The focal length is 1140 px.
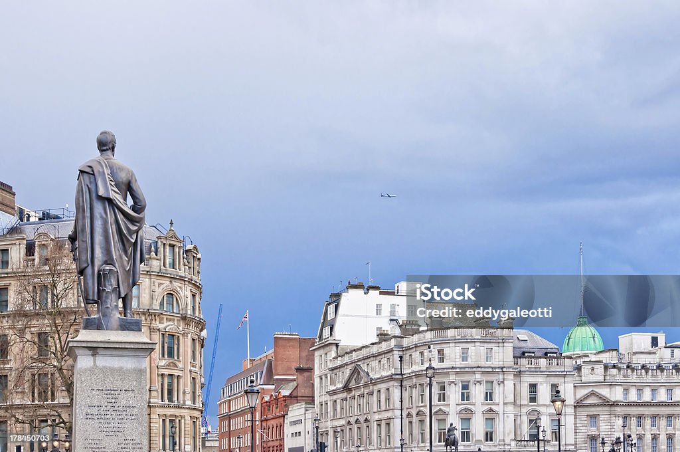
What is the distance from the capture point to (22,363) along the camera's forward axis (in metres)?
57.8

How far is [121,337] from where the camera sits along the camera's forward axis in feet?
44.9

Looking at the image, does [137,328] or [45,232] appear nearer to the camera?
[137,328]

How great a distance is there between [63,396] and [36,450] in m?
4.83

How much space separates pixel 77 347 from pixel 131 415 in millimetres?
1032

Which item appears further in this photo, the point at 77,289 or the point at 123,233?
the point at 77,289

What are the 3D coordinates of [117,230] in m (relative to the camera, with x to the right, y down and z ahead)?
(-2.77, 0.05, 14.15)

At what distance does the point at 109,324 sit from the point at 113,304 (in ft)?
0.86

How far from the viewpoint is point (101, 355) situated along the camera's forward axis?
44.7 feet

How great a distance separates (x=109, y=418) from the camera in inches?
532

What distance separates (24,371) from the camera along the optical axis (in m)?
51.2

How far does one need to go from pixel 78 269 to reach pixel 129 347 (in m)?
1.21

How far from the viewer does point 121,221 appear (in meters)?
14.1

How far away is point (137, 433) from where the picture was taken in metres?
13.6

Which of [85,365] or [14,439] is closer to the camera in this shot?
[85,365]

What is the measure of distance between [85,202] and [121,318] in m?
1.51

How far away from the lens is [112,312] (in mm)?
13859

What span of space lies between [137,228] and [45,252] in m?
66.3

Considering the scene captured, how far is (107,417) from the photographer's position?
13.5 m

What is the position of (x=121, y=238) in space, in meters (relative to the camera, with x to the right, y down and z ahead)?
(-2.73, 0.15, 14.19)

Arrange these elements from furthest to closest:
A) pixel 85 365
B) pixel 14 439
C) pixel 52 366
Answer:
1. pixel 14 439
2. pixel 52 366
3. pixel 85 365

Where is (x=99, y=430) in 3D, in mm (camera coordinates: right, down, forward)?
(-2853, 2420, 13469)

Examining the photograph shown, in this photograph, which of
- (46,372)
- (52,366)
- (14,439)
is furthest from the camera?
(14,439)
